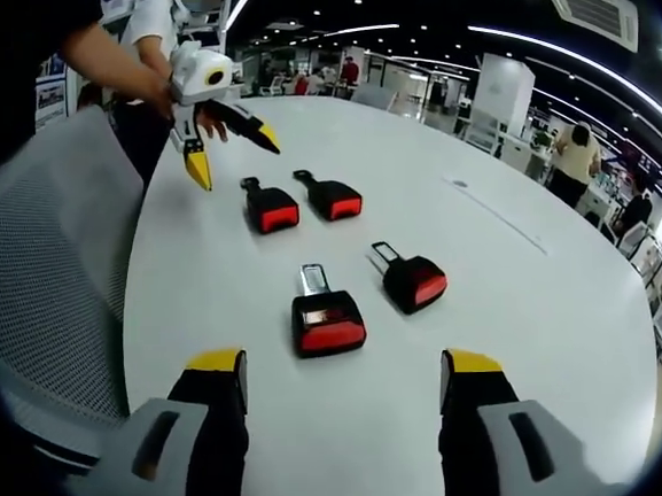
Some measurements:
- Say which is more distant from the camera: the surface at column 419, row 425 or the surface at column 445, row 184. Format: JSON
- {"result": "surface at column 445, row 184"}
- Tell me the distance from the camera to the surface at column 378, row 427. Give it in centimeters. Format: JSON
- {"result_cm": 13.4}
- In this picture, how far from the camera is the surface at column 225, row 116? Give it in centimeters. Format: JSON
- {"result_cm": 27.5}
